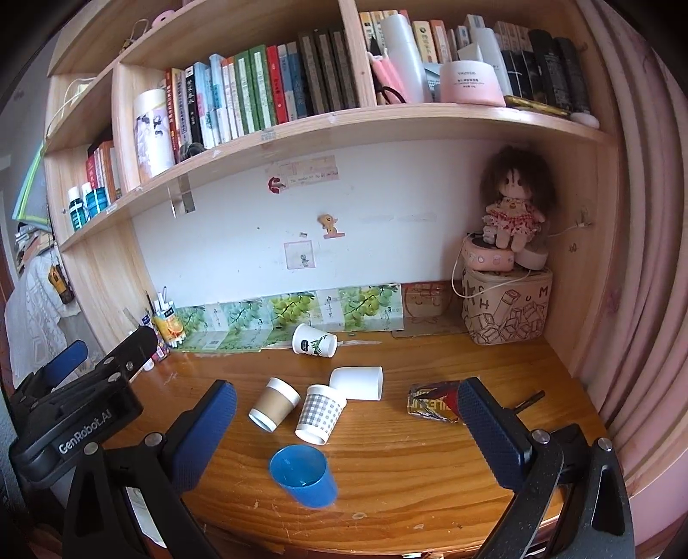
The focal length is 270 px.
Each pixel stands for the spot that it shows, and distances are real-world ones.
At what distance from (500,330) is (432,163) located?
394 mm

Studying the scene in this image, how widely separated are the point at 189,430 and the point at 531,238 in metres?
0.603

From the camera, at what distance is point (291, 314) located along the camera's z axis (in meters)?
0.719

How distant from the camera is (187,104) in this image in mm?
322

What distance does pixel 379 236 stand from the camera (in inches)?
23.44

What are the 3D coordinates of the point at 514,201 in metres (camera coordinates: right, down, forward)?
(0.336, -0.206, 0.430)

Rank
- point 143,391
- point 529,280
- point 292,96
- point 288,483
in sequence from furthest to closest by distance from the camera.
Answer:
1. point 143,391
2. point 529,280
3. point 292,96
4. point 288,483

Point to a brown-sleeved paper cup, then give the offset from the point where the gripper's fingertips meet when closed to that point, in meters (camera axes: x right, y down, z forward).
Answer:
[274, 403], offset (-0.129, 0.137, 0.294)

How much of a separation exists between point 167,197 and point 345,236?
0.455 meters

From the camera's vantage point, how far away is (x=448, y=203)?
538 millimetres

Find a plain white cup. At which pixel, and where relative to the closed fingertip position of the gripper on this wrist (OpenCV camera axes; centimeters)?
[357,382], offset (1.4, 10.2, 32.2)

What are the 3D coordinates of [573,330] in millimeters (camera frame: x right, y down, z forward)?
(455, 54, 390)

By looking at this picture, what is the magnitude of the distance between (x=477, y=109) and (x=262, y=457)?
580 millimetres

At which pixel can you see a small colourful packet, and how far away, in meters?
[432,402], 0.373 meters

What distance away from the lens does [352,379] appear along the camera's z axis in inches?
17.95

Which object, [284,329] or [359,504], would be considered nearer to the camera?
[359,504]

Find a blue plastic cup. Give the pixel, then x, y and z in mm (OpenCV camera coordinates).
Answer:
(304,474), at (-62, 242, 314)

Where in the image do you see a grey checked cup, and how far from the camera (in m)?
(320, 414), 0.390 m

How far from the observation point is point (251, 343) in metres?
0.694

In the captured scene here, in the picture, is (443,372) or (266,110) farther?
(443,372)

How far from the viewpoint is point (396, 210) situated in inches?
22.10

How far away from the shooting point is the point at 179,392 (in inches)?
21.18
